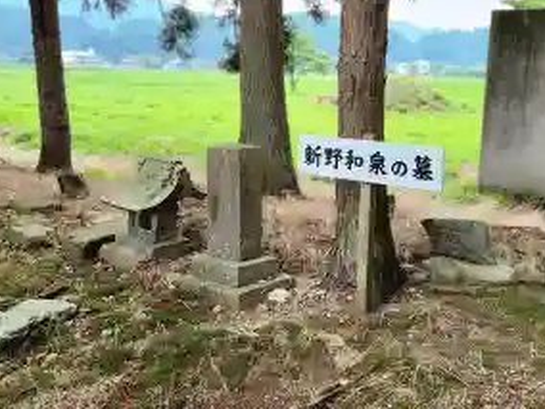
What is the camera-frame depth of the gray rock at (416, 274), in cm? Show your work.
Edges: (403, 273), (428, 273)
Real size across the view ≈ 17.1 cm
Size in pixels = 428 − 403 = 25 px
Focal length ≈ 670 px
Depth = focal length × real size ÷ size in pixels = 670 × 17.1 ÷ 25 = 458.3 cm
